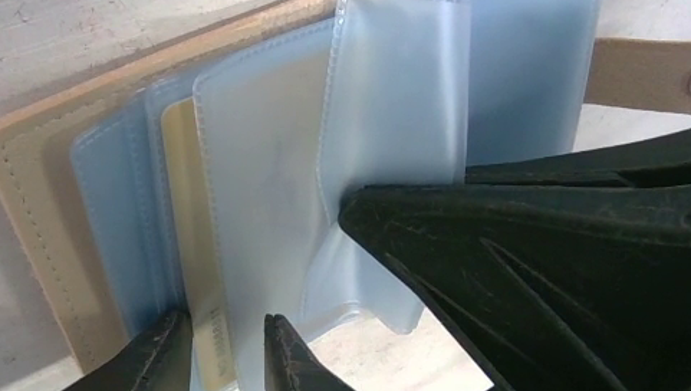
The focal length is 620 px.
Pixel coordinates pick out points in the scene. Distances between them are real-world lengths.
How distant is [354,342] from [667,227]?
115 mm

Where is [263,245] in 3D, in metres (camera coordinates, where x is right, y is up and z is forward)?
(-0.020, -0.012, 0.152)

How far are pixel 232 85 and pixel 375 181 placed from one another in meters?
0.048

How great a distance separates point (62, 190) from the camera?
0.115 m

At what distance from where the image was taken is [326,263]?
0.172 m

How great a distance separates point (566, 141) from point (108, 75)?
0.449 feet

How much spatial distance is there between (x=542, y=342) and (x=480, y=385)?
6.65 inches

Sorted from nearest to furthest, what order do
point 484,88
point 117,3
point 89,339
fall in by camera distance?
point 117,3 < point 89,339 < point 484,88

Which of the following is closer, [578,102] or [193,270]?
[193,270]

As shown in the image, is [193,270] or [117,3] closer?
[117,3]

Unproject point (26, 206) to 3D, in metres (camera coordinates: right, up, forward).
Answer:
(-0.061, -0.002, 0.112)

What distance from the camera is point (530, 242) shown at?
0.468 ft

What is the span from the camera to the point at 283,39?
0.437 ft

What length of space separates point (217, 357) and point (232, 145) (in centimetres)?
6.1

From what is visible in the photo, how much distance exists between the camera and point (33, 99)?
0.106 metres

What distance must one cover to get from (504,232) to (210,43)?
0.075 metres

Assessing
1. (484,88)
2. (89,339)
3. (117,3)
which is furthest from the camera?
(484,88)

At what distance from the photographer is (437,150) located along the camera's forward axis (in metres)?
0.152

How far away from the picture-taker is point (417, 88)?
0.147 meters

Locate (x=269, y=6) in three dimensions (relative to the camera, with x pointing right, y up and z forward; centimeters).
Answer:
(-1.6, 3.8, 12.9)

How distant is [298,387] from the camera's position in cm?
9.2

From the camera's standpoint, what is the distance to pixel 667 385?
0.458ft

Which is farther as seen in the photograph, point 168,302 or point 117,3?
point 168,302
